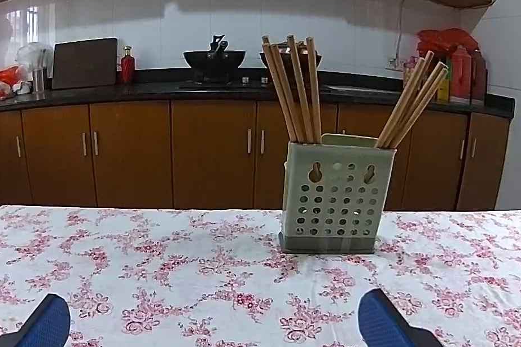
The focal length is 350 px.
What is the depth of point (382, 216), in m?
0.53
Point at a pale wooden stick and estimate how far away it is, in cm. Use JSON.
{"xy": [307, 130], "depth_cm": 36.8}
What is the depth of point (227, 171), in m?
1.59
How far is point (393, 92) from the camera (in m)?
1.94
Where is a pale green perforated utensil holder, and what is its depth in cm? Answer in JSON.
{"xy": [336, 181], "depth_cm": 39.4}
